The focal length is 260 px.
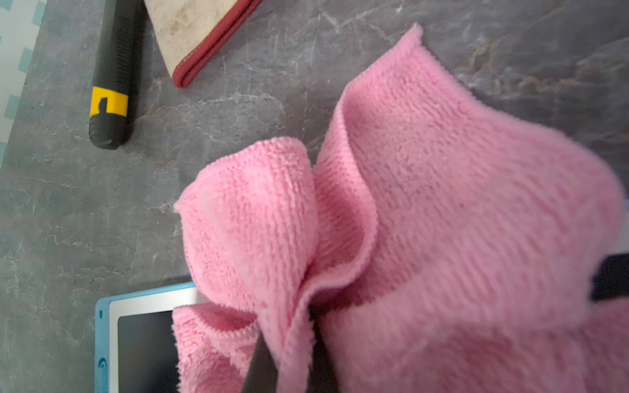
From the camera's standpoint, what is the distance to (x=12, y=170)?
0.262 meters

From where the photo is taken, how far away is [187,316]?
4.14 inches

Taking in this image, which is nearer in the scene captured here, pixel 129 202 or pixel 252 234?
pixel 252 234

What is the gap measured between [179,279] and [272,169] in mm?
97

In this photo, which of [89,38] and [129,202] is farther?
[89,38]

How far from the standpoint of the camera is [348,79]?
111 millimetres

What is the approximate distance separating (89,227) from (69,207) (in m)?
0.041

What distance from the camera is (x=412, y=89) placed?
9.8cm

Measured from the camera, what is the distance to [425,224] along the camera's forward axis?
0.285 ft

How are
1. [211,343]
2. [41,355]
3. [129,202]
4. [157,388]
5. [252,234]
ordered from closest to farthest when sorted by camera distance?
[252,234]
[211,343]
[157,388]
[129,202]
[41,355]

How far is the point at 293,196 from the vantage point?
0.256 feet

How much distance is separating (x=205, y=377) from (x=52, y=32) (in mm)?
397

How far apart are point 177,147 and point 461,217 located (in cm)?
14.7

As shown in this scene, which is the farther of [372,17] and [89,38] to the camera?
[89,38]

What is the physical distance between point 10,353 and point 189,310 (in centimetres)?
25.4

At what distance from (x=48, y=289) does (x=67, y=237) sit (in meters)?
0.044

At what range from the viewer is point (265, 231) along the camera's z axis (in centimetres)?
7.8

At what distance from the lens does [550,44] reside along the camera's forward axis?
0.087 metres

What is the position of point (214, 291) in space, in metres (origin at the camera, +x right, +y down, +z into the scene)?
(-0.039, 0.034, 0.098)

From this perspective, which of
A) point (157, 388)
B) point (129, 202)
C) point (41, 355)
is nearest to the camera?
point (157, 388)

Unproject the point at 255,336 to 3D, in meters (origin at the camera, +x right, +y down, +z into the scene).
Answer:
(-0.021, 0.045, 0.090)

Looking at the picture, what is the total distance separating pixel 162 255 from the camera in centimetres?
14.3

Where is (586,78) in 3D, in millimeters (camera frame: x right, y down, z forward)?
(79, -32, 83)
